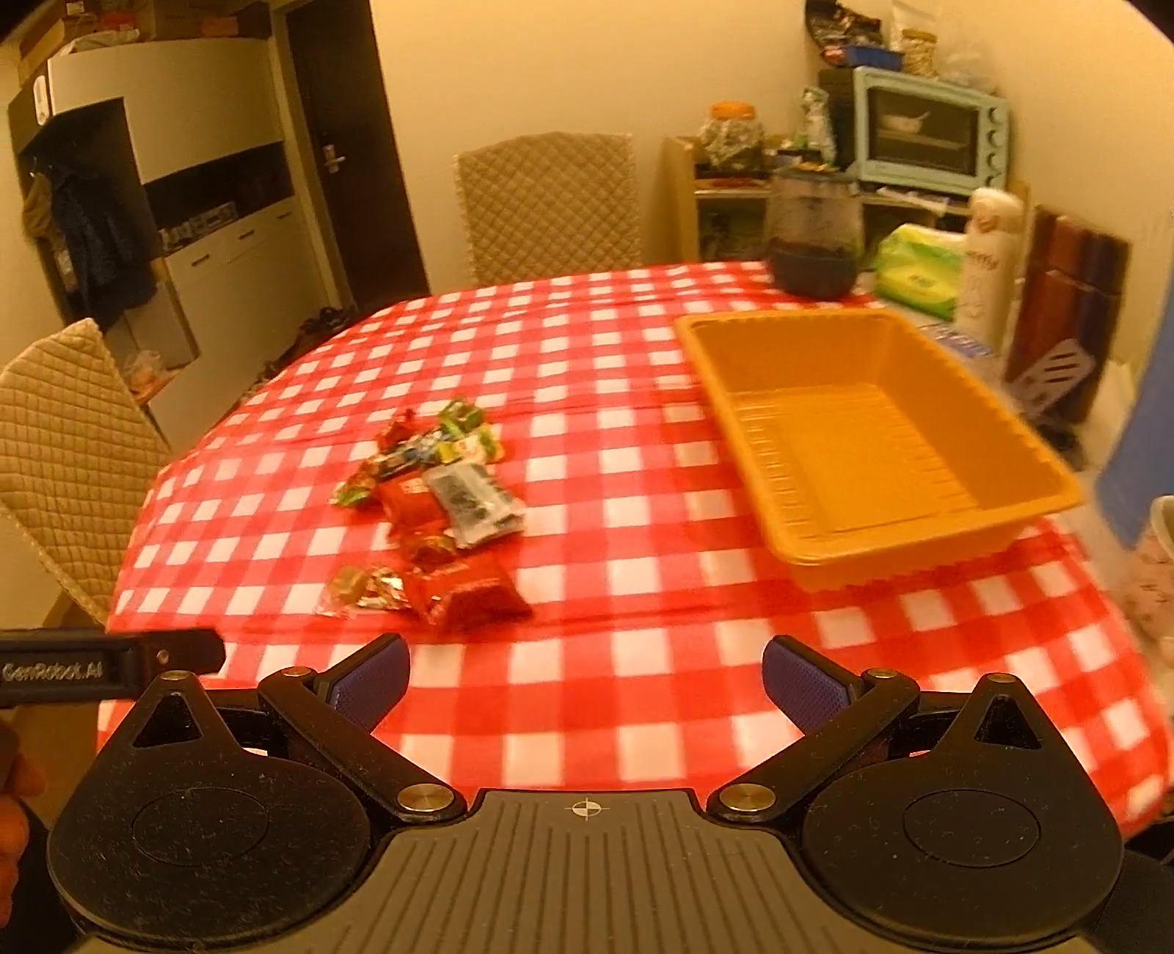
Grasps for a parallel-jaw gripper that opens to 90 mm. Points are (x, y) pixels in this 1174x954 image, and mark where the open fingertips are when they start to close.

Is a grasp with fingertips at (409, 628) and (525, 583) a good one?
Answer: Yes

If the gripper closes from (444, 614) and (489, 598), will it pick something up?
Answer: No

